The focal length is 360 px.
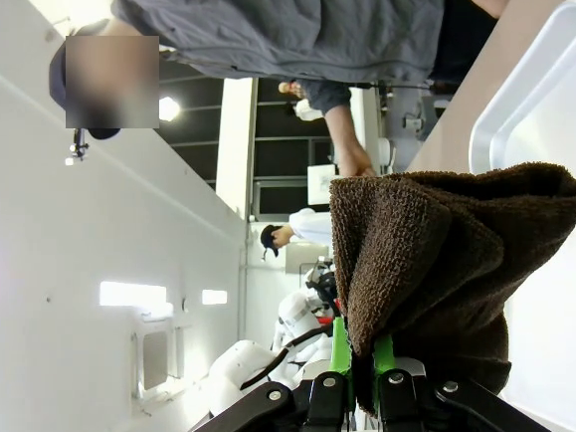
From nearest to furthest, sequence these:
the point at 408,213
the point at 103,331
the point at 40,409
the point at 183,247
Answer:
1. the point at 408,213
2. the point at 40,409
3. the point at 103,331
4. the point at 183,247

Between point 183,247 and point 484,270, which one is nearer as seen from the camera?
point 484,270

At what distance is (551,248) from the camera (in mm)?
96

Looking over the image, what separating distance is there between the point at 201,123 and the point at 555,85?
18.737 ft

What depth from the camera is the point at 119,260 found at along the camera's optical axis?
8.155ft

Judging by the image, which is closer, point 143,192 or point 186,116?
point 143,192

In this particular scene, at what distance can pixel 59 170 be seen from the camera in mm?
1880

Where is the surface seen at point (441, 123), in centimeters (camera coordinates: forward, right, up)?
(60.9, 27.8, 17.0)

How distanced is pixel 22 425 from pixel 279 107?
5614mm

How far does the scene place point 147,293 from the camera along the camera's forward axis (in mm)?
2838

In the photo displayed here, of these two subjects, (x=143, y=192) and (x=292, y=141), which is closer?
(x=143, y=192)

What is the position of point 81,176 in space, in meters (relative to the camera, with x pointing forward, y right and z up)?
(2.092, -1.340, 0.268)

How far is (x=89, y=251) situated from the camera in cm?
214.0

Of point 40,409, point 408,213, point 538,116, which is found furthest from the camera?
point 40,409

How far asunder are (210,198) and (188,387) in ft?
7.326

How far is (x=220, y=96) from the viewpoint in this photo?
5.632 meters

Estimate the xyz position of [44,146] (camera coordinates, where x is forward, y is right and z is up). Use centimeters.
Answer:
(174.6, -140.2, 41.5)

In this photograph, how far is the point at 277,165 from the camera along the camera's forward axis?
18.999ft

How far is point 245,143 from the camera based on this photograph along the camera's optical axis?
556.5 centimetres

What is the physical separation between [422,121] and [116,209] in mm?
2242

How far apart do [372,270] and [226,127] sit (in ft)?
18.972

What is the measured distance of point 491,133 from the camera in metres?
0.397

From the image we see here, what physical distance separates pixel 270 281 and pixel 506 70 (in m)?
5.078
